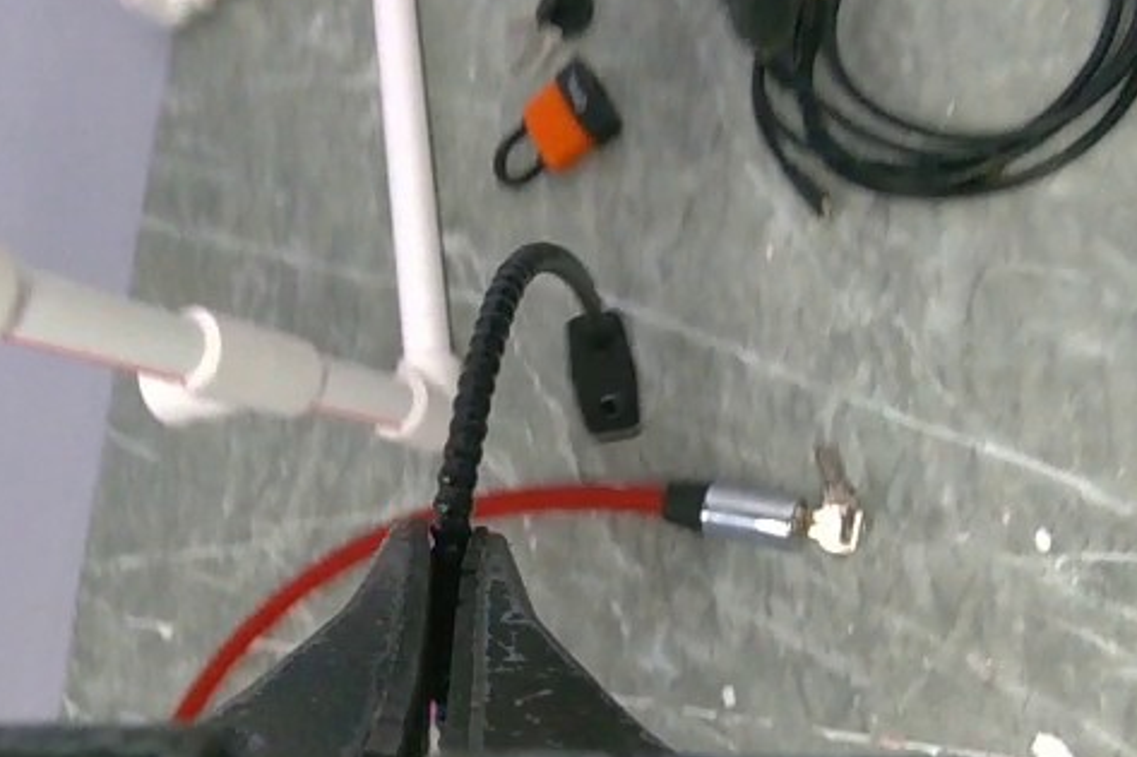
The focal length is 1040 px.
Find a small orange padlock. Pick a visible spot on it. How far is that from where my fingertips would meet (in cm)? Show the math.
Where the fingertips would meet: at (459, 551), depth ≈ 14.9 cm
Small orange padlock: at (570, 123), depth ≈ 52.9 cm
Forward = object depth - fingertip depth = 52.9 - 14.9 = 38.0 cm
Right of the fingertips ≈ 4.1 cm
Down from the fingertips ≈ -17.3 cm
Distance = √(forward² + right² + down²) = √(38.0² + 4.1² + (-17.3)²) = 42.0 cm
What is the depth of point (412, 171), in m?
0.579
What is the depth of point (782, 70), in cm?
47.4
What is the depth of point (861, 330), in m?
0.453
